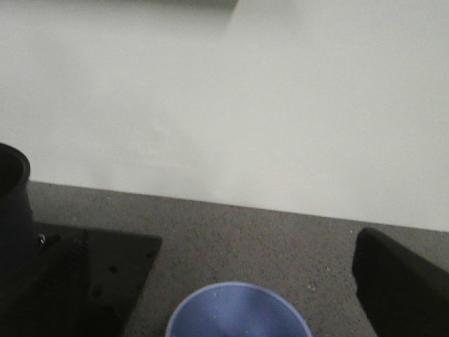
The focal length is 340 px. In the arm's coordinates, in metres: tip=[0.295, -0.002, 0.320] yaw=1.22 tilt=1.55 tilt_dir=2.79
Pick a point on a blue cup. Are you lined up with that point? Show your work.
Blue cup: pixel (228, 309)
Spot straight below the gripper: below the picture
Error right in the picture ≈ 0.006 m
Error up in the picture ≈ 0.093 m
Picture right, in the arm's axes = (cos(yaw), sin(yaw)) = (cos(1.22), sin(1.22)) = (0.344, 0.939)
Picture up, in the arm's axes = (-sin(yaw), cos(yaw)) = (-0.939, 0.344)
Move = error right × picture right + error up × picture up = 0.006 × (0.344, 0.939) + 0.093 × (-0.939, 0.344) = (-0.085, 0.038) m
New position = tip + move = (0.295, -0.002) + (-0.085, 0.038) = (0.210, 0.036) m
Distance to move = √((-0.085)² + 0.038²) = 0.093 m
Lined up (within 0.02 m)? 0.093 ≥ 0.02, so no
